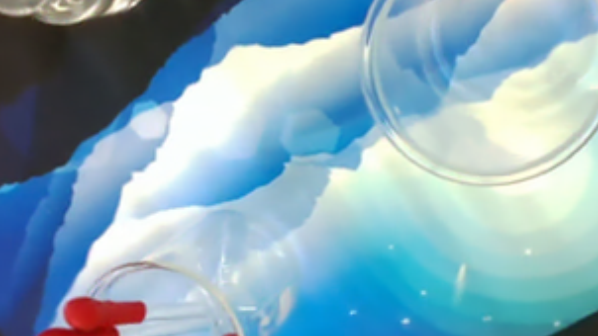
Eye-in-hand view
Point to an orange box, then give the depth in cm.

no orange box visible

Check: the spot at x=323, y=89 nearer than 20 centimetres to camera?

no

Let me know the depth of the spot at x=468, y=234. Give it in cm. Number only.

39

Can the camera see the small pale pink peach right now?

no

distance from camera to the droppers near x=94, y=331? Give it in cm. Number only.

35

